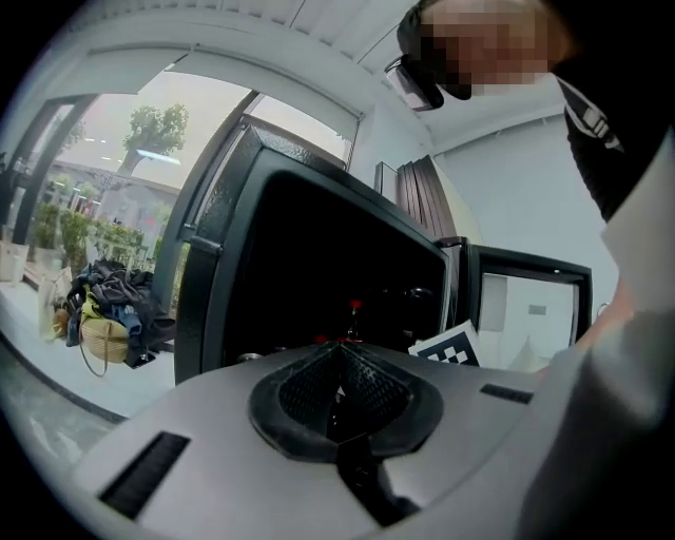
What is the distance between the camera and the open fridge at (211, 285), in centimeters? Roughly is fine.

9 cm.

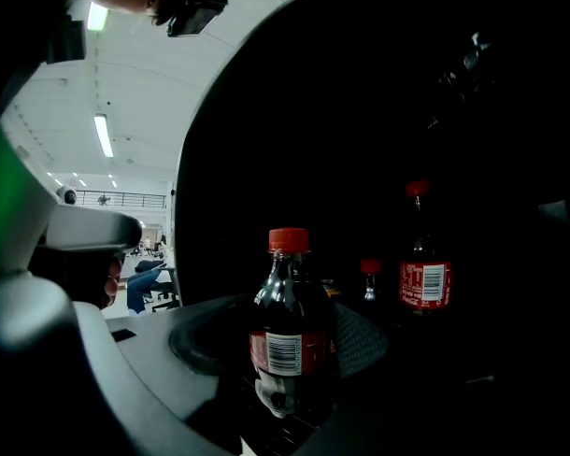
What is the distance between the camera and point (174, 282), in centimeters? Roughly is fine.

134 cm.

